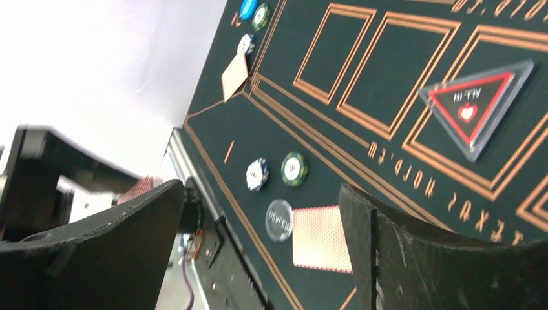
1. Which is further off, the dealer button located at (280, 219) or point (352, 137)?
The dealer button located at (280, 219), I'd say.
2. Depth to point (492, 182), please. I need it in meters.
I'd estimate 0.191 m.
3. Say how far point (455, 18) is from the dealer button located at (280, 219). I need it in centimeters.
Approximately 27.2 cm.
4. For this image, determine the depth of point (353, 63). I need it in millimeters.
About 303 mm from the camera.
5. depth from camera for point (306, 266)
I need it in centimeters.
Roughly 31.1 cm from the viewpoint.
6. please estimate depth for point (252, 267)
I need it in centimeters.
Somewhere near 39.4 cm.
